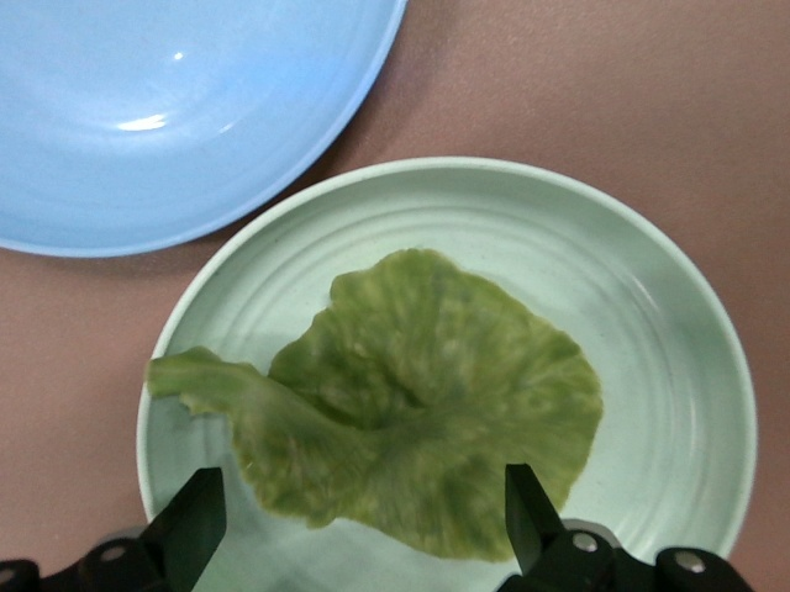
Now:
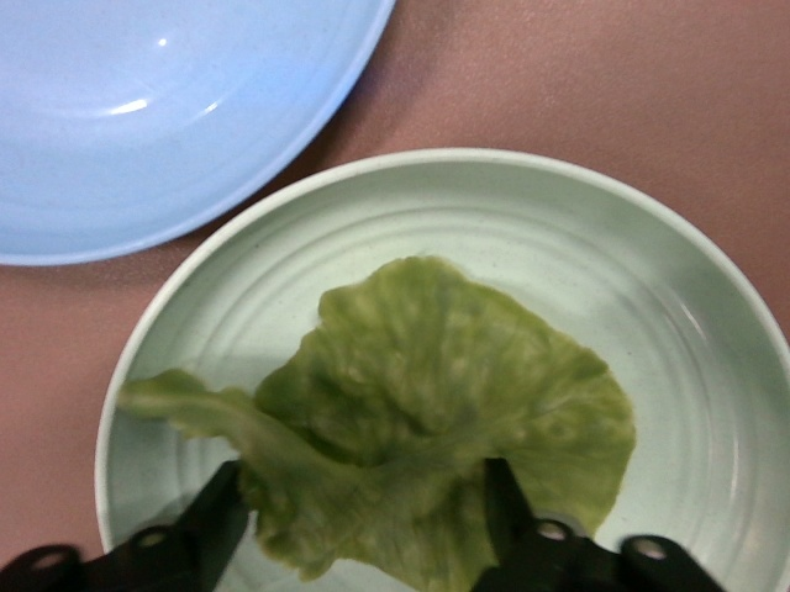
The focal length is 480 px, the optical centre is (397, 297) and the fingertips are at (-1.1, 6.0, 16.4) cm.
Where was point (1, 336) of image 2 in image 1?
[48, 321]
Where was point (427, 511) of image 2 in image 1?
[422, 475]
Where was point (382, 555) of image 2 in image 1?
[383, 517]
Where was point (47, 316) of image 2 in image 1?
[89, 303]
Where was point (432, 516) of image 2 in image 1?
[427, 479]
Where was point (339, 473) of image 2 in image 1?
[341, 434]
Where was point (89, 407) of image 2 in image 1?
[129, 386]
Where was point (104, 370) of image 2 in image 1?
[137, 353]
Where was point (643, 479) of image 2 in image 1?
[613, 444]
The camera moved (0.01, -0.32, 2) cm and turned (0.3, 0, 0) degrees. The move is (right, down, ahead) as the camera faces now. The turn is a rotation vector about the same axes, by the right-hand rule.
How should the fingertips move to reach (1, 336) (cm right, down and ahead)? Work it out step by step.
In image 1: (48, 321)
Lens distortion: small
Without the rotation = (48, 321) rotated by (-0.3, 0, 0) degrees = (48, 324)
Disparity in x = 48 - 1 = 47 px
Pixels from centre = 48 - 397 = -349 px
Depth = (focal length * move right - pixels from centre * move ahead) / disparity = (480 * 0.01 - (-349) * 2) / 47 = (4.8 - (-698)) / 47 = 702.8 / 47 = 15.0 cm
Right of the camera ~ -12.6 cm
Down from the camera ~ 1.2 cm
From the fingertips = (right, down, depth) - fingertips = (-12.6, 1.2, 15.0) - (-1.1, 6.0, 16.4) = (-11.5, -4.8, -1.4) cm
Between the fingers? no
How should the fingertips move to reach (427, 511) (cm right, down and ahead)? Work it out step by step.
In image 1: (422, 475)
Lens distortion: small
Without the rotation = (422, 475) rotated by (-0.3, 0, 0) degrees = (422, 478)
Disparity in y = 478 - 511 = -33 px
Pixels from centre = 478 - 297 = 181 px
Depth = (focal length * move down - pixels from centre * move ahead) / disparity = (480 * (-0.32) - 181 * 2) / (-33) = (-153.6 - 362) / (-33) = -515.6 / (-33) = 15.6 cm
Right of the camera = (x - centre x) * depth / focal length = (427 - 397) * 15.6 / 480 = 1.0 cm
Down from the camera = (y - centre y) * depth / focal length = (511 - 297) * 15.6 / 480 = 7.0 cm
From the fingertips = (right, down, depth) - fingertips = (1.0, 7.0, 15.6) - (-1.1, 6.0, 16.4) = (2.1, 1.0, -0.8) cm
Between the fingers? maybe
